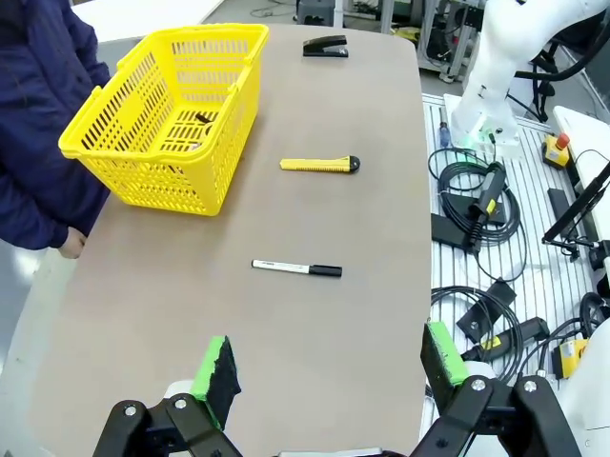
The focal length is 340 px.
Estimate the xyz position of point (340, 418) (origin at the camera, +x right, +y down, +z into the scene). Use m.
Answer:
(0.042, 0.233, 0.420)

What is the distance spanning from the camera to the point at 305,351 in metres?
0.464

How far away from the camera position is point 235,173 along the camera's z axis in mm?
608

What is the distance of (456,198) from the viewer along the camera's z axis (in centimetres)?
75.8

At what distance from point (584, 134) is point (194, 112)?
1.242 metres

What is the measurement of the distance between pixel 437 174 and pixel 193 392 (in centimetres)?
83.6

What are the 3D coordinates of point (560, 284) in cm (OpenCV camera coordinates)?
(61.4, 9.6, 68.0)

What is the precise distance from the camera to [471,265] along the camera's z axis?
2.295 feet

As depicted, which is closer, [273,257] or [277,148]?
[273,257]

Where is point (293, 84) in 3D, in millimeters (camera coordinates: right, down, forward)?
(-37, -373, 741)

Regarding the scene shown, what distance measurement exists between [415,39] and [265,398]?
2.546 metres

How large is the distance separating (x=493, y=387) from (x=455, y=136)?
0.928 m

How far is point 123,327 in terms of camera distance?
468 mm

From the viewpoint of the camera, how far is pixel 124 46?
1068mm

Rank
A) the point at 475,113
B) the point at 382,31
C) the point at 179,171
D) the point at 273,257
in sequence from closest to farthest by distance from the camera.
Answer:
the point at 179,171 → the point at 273,257 → the point at 475,113 → the point at 382,31

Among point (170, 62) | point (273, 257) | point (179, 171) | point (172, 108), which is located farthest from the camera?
point (172, 108)

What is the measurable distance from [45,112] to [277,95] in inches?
20.28

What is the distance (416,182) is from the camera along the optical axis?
2.001 feet

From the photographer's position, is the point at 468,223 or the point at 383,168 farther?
the point at 468,223

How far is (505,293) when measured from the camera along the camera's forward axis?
65.3 cm

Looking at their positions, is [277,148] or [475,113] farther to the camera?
[475,113]

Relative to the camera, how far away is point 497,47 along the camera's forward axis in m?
0.629

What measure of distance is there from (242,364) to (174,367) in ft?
0.327
